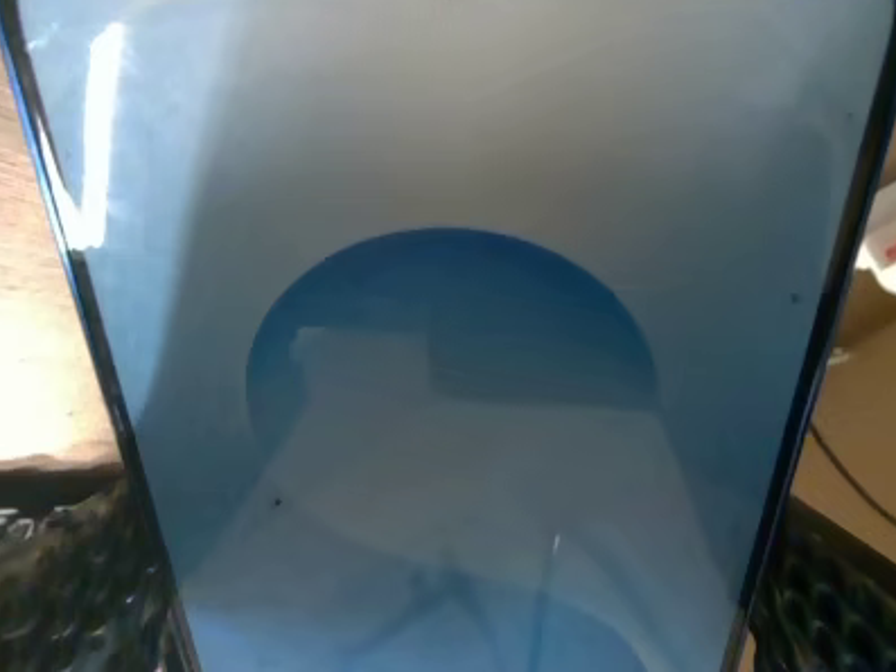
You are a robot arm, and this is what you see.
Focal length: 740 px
Are my fingertips within 0.02 metres of the phone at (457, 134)?
nope
